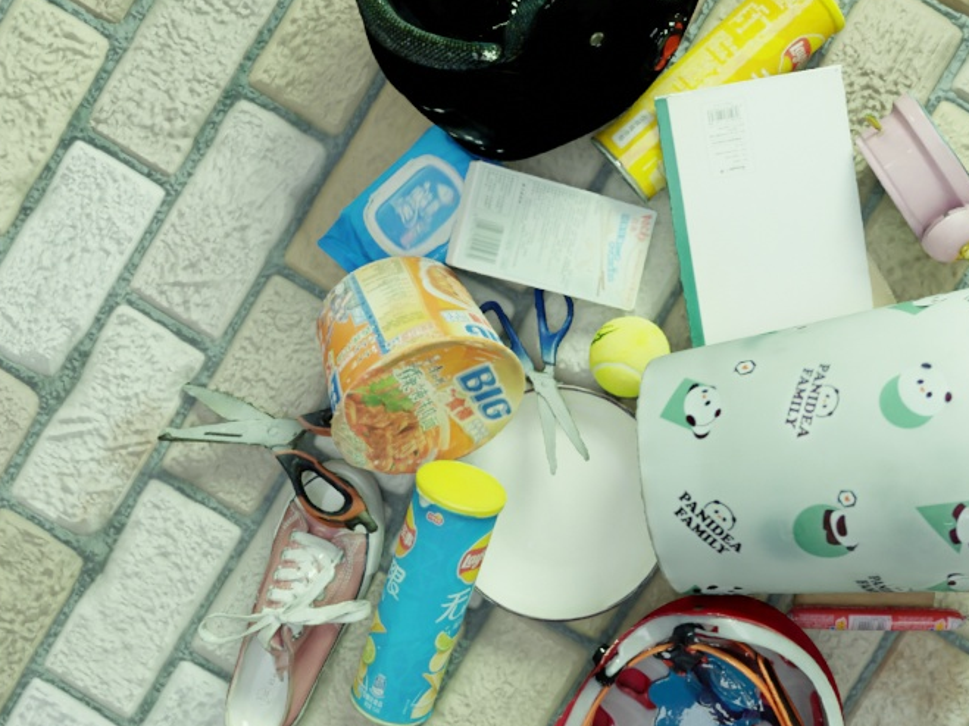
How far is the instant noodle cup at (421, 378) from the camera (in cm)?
104.1
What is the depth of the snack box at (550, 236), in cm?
107.2
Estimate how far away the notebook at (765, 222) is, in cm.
105.7
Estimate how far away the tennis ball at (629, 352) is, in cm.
108.3
